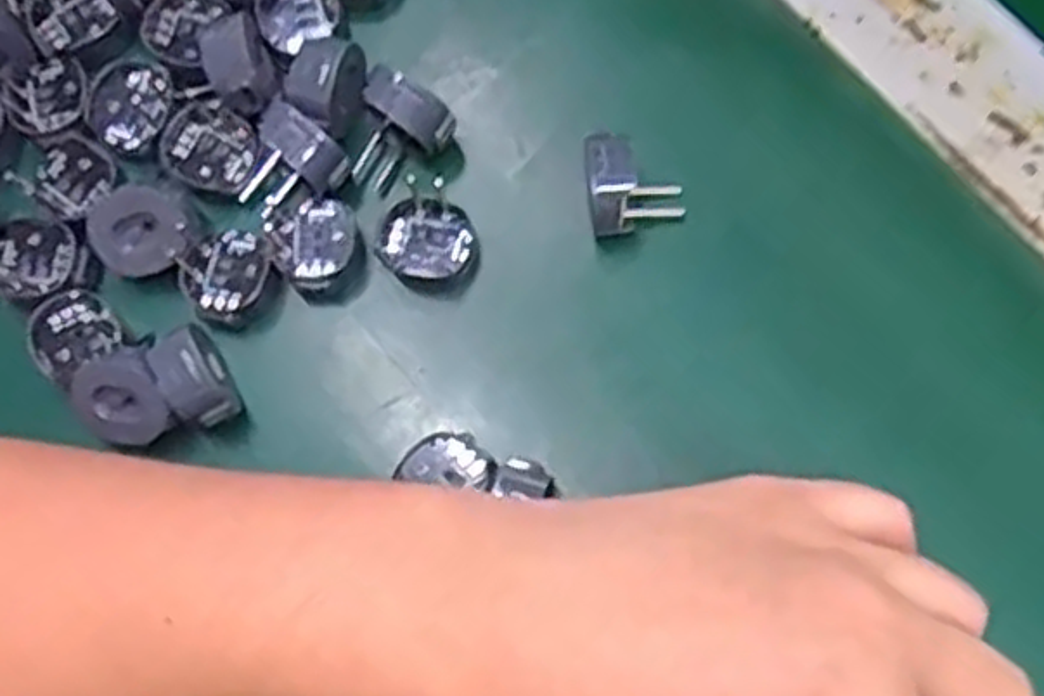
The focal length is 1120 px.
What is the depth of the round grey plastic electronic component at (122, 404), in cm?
31.6
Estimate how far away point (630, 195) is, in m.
0.316
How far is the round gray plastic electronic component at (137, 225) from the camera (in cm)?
32.6
